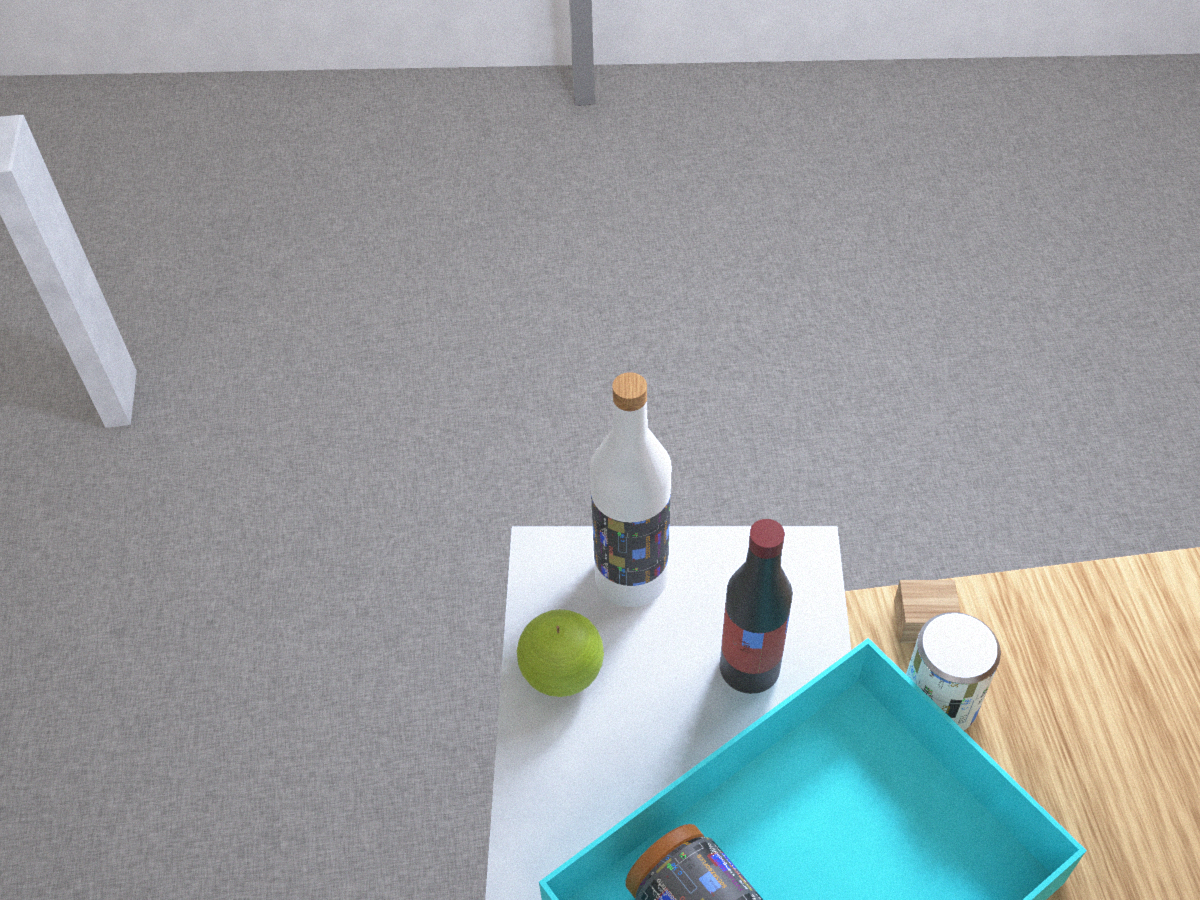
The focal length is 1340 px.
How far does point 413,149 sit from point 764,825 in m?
2.309

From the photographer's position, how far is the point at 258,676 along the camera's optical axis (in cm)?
231.6

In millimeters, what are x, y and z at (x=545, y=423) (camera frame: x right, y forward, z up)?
(-108, 2652, 52)

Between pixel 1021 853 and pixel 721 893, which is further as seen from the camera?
pixel 1021 853

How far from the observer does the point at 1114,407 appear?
2644 mm

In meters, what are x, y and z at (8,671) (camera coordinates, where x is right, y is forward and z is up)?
(-1.030, 2.333, -0.386)

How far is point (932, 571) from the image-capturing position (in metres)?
2.417

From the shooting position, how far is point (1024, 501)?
8.228 feet

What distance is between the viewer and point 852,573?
241.8 cm

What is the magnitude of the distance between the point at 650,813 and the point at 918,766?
0.266 metres

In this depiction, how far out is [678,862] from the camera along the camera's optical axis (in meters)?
1.112

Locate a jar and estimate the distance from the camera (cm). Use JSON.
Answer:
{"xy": [687, 870], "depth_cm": 110.8}

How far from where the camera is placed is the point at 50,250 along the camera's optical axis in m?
2.309

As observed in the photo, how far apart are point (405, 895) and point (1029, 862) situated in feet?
3.803

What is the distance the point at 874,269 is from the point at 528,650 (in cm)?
185.4

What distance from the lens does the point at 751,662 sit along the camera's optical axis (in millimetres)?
1258

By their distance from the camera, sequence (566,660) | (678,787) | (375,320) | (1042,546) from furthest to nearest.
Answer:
1. (375,320)
2. (1042,546)
3. (566,660)
4. (678,787)

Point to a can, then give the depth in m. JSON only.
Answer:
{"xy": [955, 664], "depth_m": 1.197}
